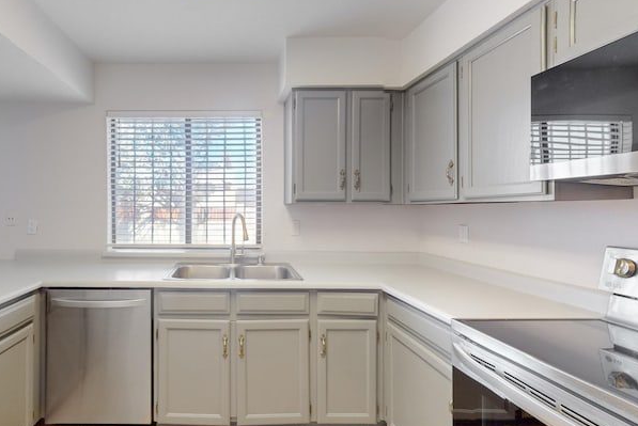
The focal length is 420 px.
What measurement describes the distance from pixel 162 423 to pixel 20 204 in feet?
6.18

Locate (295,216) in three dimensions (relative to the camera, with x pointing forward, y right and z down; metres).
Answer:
(3.02, -0.17, 0.02)

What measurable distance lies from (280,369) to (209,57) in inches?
82.2

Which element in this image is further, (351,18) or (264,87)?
(264,87)

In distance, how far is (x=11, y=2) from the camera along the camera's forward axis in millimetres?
1922

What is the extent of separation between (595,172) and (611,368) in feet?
1.61

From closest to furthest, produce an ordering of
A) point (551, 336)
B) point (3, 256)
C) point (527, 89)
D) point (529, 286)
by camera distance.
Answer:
point (551, 336)
point (527, 89)
point (529, 286)
point (3, 256)

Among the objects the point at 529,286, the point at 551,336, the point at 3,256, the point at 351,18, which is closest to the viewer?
the point at 551,336

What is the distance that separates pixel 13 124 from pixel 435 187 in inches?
115

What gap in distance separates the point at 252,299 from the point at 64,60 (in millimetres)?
1812

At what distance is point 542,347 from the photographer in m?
1.18

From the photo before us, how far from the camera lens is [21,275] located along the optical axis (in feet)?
7.69

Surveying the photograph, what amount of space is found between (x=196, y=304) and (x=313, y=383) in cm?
76

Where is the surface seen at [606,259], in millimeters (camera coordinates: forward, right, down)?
(1485, 1011, 166)

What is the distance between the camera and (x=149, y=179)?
305cm

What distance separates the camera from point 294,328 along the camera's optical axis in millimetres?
2258

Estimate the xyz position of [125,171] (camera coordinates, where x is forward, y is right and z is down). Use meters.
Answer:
(3.04, -1.40, -0.30)

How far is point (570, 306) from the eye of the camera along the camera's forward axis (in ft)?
5.43

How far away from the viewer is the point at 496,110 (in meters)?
1.74

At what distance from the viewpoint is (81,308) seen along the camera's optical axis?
2225 mm

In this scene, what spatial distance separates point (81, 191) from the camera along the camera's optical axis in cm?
299

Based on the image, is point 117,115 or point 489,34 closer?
point 489,34
